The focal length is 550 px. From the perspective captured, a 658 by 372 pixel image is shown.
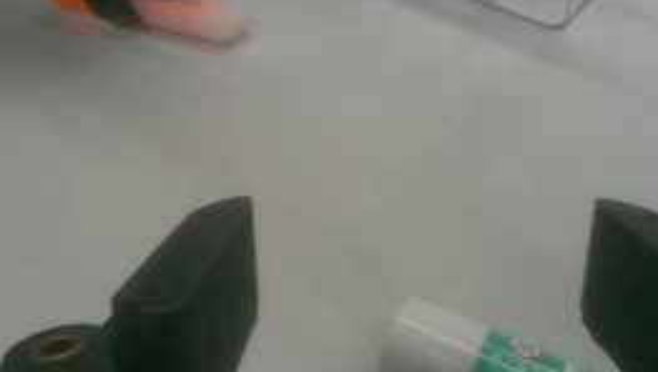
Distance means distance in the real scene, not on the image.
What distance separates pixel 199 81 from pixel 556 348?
0.198 meters

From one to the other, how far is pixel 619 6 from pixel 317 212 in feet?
0.674

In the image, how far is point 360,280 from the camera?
0.192m

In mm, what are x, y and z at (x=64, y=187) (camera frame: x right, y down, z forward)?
(-109, 1, 235)

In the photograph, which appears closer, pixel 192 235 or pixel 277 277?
pixel 192 235

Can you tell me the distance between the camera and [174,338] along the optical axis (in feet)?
0.217

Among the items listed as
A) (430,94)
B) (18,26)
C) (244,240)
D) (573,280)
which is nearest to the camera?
(244,240)

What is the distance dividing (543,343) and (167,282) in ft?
0.453

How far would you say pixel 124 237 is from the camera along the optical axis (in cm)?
21.5

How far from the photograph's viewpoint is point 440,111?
0.797 ft

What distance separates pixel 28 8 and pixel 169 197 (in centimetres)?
18.3

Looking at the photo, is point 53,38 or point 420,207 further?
point 53,38

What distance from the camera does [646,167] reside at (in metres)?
0.212

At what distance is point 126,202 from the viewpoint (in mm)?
226

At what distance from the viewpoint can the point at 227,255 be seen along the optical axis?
8.4cm

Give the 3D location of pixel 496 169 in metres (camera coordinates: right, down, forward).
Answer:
(0.068, -0.007, 0.218)

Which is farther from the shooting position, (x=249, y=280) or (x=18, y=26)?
(x=18, y=26)

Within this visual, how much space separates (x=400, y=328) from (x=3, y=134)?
20.9 centimetres

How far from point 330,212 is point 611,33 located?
0.178 m

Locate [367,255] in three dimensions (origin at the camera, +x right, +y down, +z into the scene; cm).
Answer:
(1.5, 2.5, 19.8)

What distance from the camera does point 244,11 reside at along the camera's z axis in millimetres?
307

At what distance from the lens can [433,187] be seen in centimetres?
21.6

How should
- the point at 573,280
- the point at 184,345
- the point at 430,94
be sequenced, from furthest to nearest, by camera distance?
the point at 430,94 → the point at 573,280 → the point at 184,345
